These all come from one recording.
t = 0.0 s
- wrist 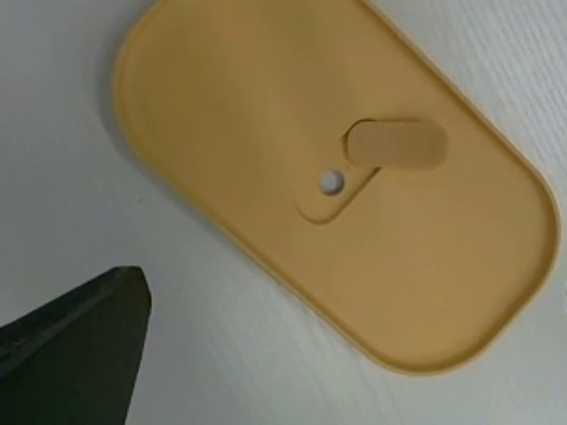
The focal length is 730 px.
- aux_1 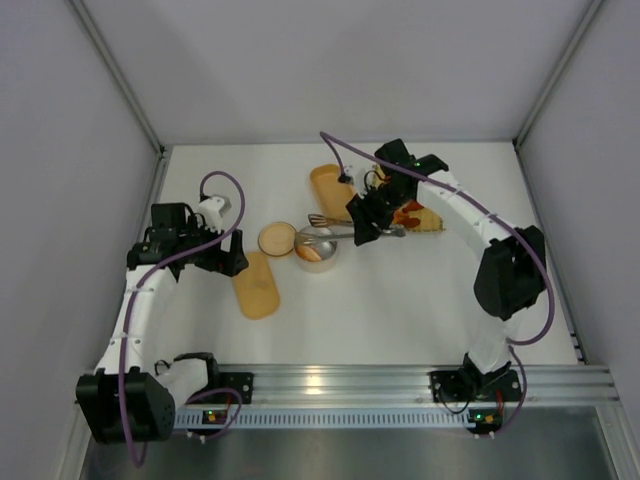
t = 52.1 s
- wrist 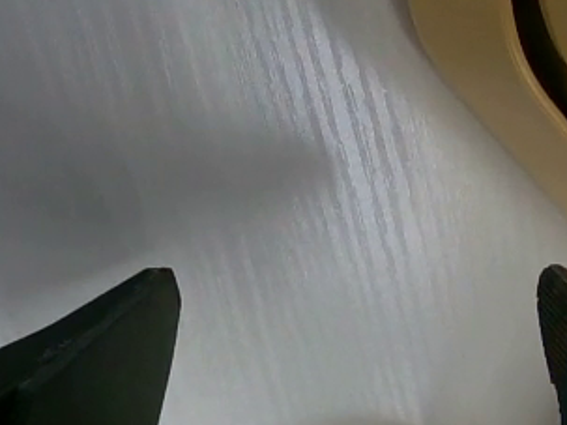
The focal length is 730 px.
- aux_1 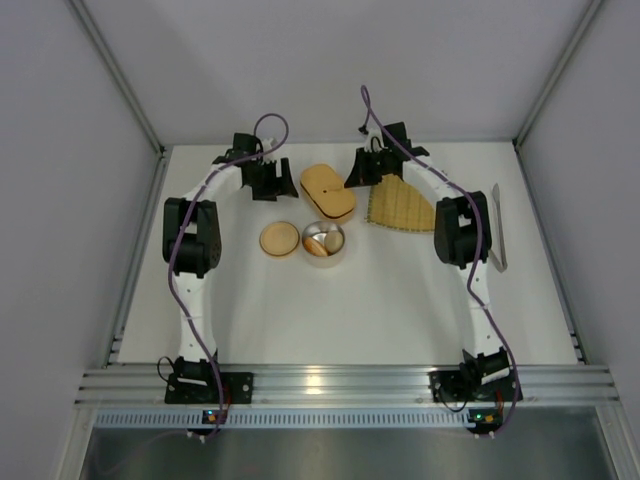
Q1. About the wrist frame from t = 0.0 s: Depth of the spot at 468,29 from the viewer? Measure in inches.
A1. 11.3

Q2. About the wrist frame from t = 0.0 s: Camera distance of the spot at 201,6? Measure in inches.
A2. 10.7

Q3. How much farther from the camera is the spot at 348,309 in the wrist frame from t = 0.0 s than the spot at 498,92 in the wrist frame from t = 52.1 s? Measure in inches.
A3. 5.7

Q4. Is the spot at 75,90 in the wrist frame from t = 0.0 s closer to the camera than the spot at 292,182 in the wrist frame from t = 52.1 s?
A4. No.

